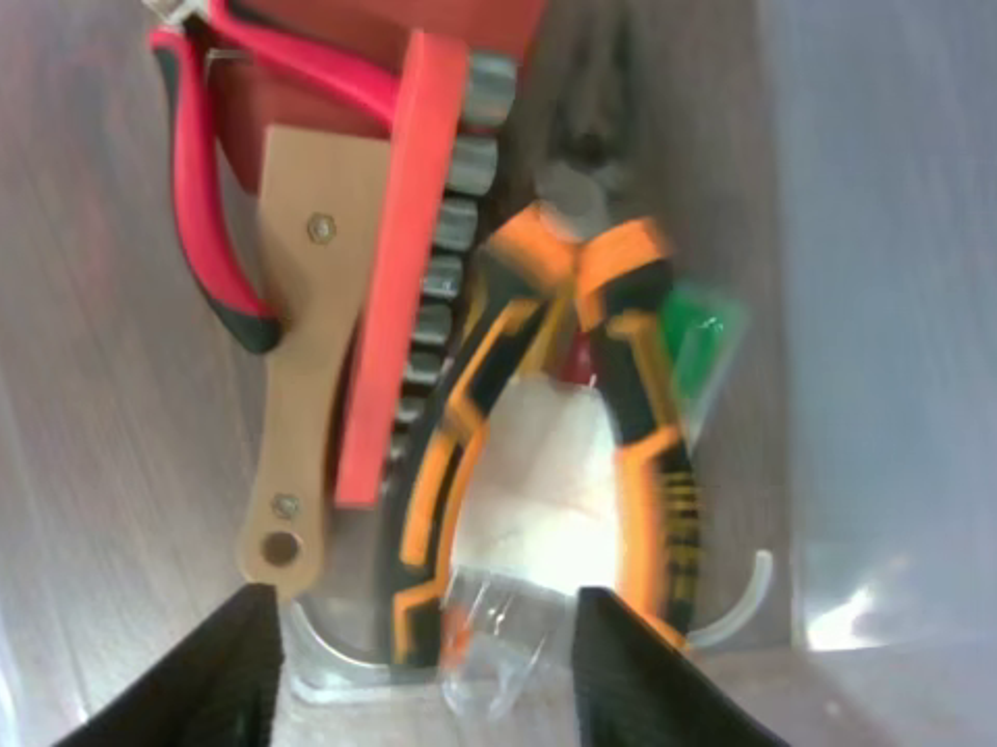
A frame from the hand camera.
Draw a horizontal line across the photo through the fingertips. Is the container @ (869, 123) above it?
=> yes
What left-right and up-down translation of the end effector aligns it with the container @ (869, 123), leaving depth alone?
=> right 123 mm, up 57 mm
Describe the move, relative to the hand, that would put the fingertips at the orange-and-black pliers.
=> right 45 mm, up 29 mm, forward 78 mm
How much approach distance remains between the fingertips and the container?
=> 124 mm
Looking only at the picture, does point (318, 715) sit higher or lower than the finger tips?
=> lower
